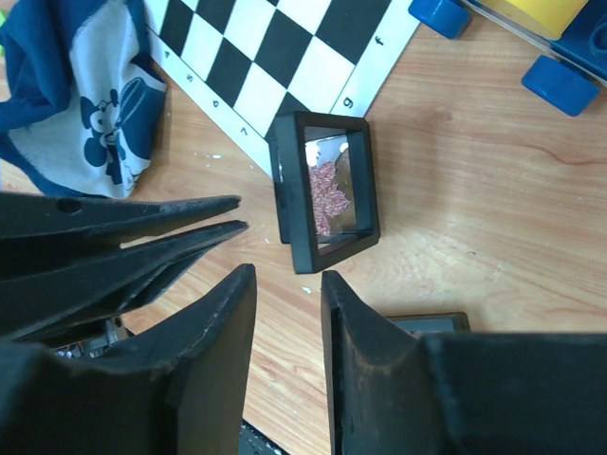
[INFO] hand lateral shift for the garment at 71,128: 20.0 cm left
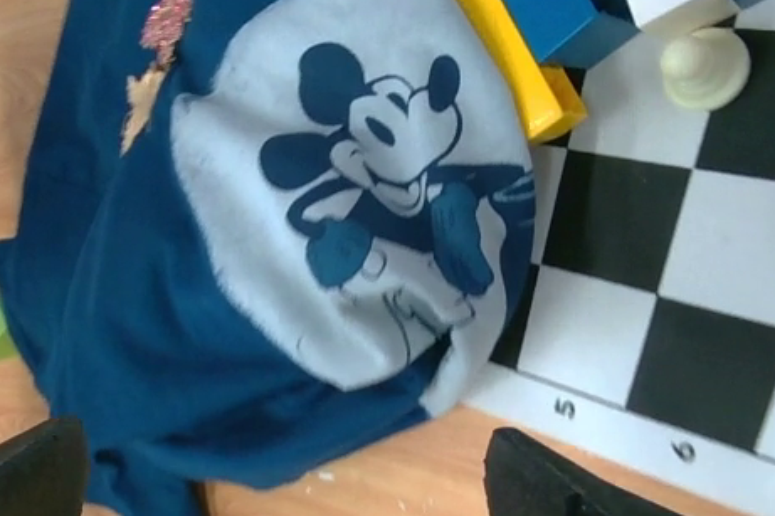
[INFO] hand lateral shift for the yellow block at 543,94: 6.9 cm right
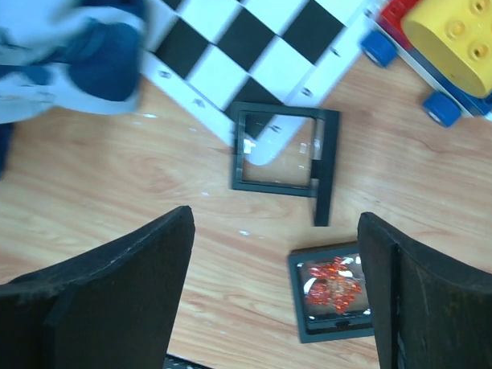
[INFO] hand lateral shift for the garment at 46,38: 15.7 cm left
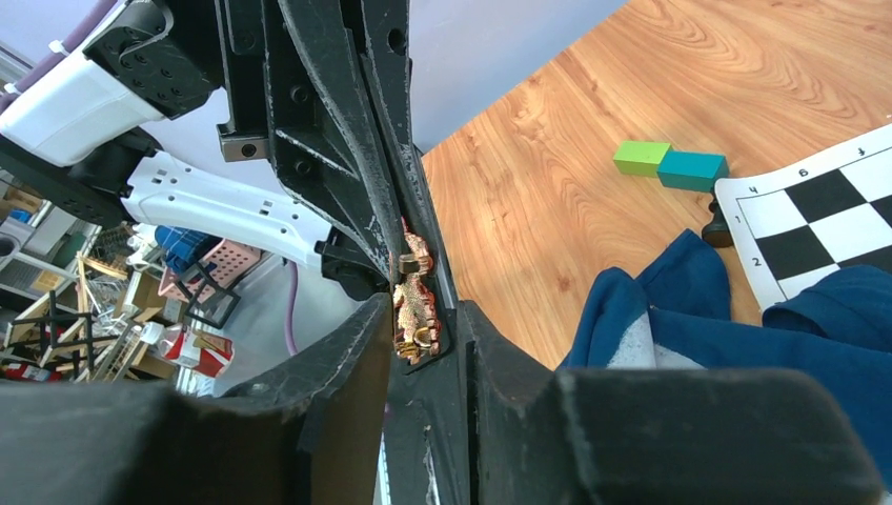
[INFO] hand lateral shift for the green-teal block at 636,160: 19.4 cm right
